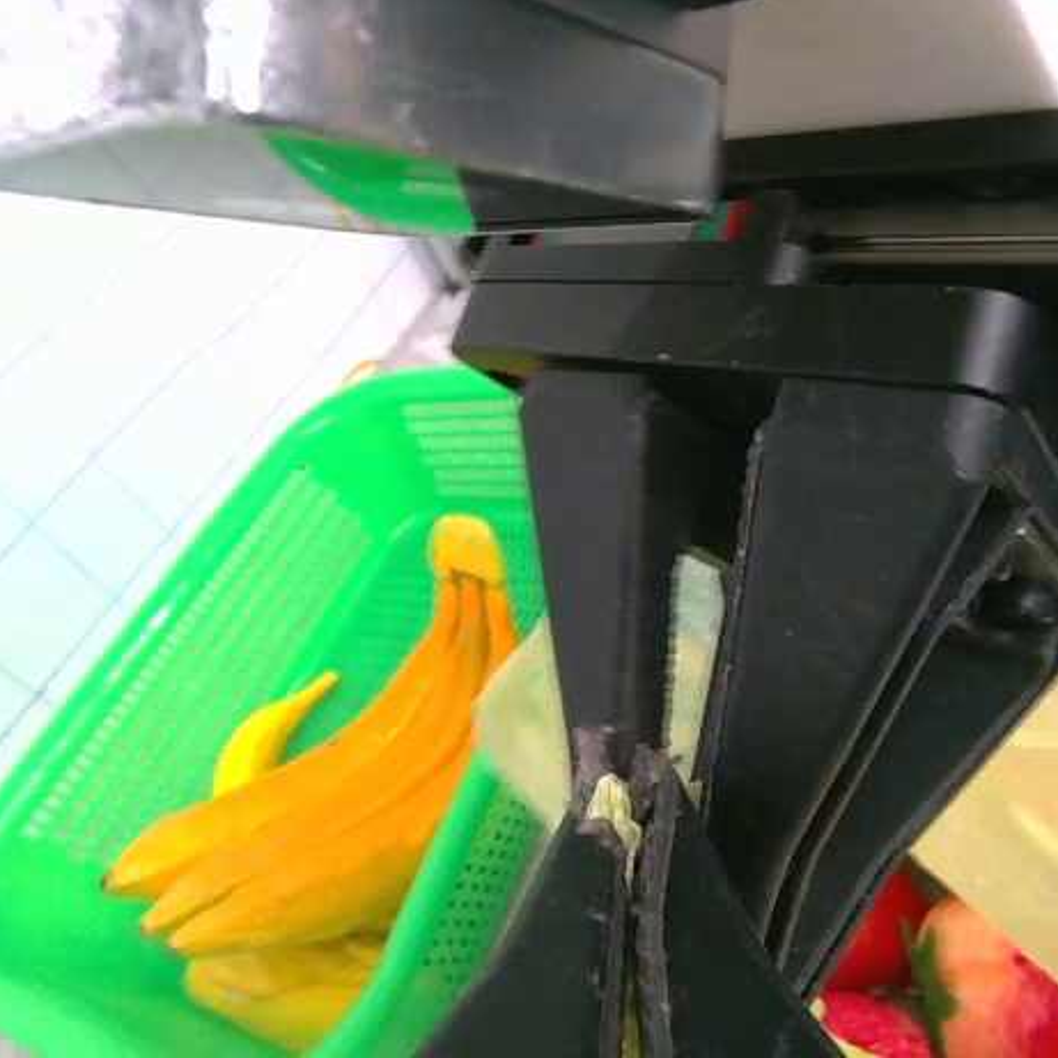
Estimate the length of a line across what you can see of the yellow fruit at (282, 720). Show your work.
Physical span ≈ 8.9 cm
Edges: (212, 791), (331, 672)
Span in pixels = √((331 - 212)² + (791 - 672)²) = 168 px
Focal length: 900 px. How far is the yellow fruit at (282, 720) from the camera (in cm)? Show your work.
Depth = focal length × physical span / span in pixels = 900 × 8.9 / 168 = 47.7 cm
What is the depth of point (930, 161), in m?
0.08
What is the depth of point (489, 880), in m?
0.36
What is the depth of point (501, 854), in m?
0.38
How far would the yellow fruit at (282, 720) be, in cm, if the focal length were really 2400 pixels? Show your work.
Depth = focal length × physical span / span in pixels = 2400 × 8.9 / 168 = 127.1 cm
